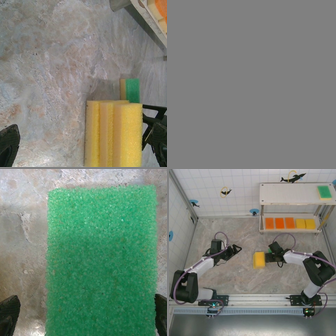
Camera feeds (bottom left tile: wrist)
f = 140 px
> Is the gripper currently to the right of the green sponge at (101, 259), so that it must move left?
No
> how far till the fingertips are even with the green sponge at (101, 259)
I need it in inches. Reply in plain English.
The fingertips would draw even with the green sponge at (101, 259) after a forward move of 0.6 inches.
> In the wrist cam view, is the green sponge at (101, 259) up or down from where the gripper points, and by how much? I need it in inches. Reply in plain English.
Looking through the wrist camera, the vertical separation between the gripper's forward line and the green sponge at (101, 259) is 1.0 inches up.
